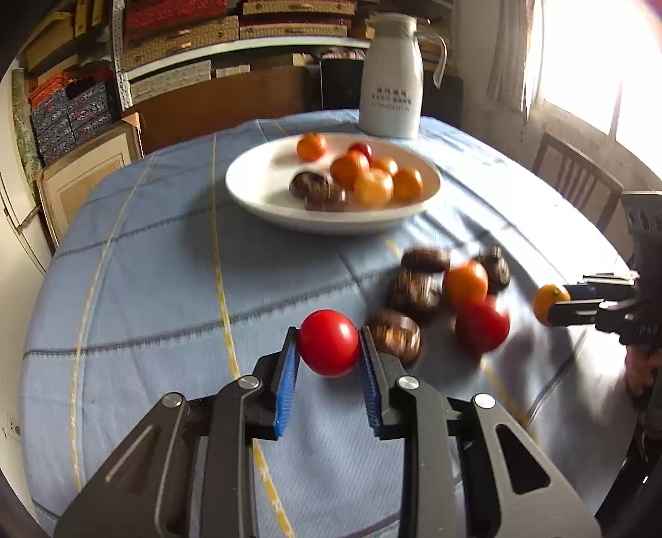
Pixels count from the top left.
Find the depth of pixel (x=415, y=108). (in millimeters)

439 millimeters

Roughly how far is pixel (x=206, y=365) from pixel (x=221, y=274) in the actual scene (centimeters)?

8.5 centimeters

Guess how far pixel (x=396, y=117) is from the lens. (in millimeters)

449 millimeters

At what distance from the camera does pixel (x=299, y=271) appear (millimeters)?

212 millimeters

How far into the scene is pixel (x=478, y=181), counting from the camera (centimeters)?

35.6 centimeters

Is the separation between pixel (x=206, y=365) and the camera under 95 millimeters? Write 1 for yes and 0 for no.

0

